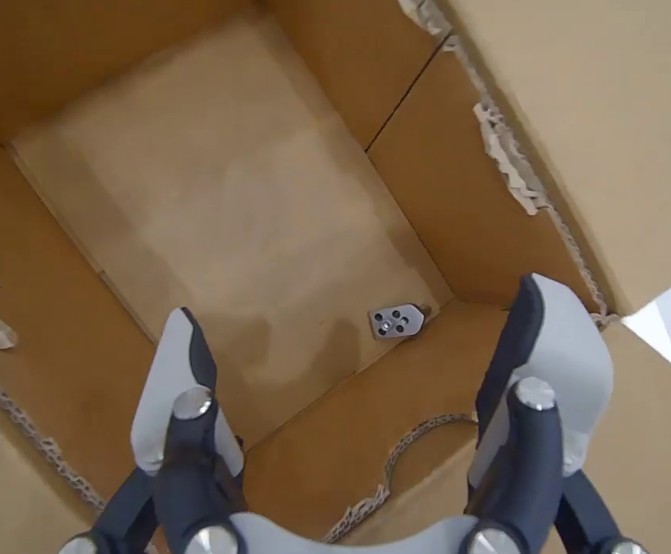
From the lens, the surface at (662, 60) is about 15cm away.
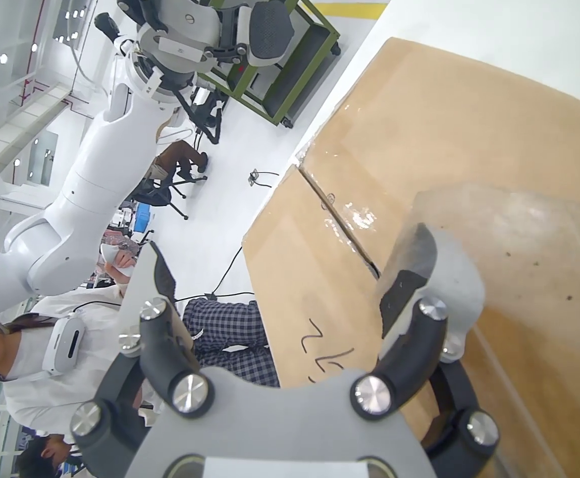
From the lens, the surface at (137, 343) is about 8cm away.
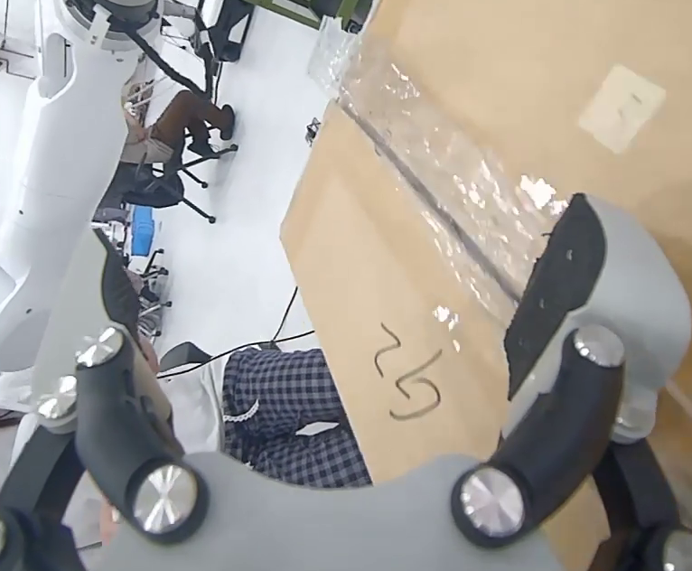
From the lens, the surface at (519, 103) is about 14cm away.
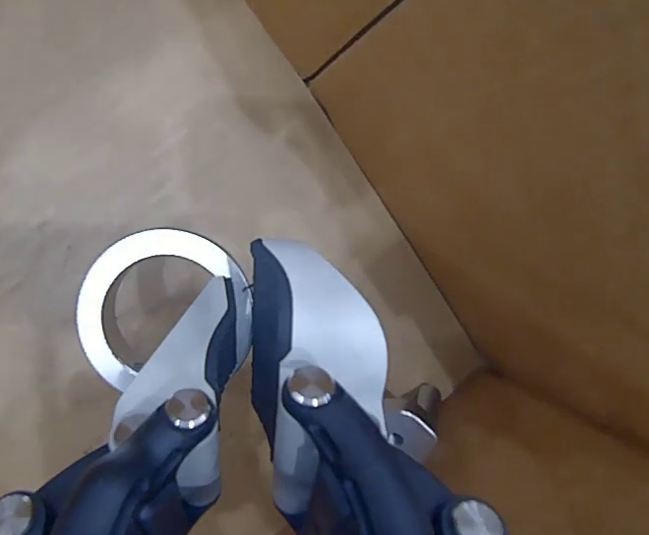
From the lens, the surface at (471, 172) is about 13cm away.
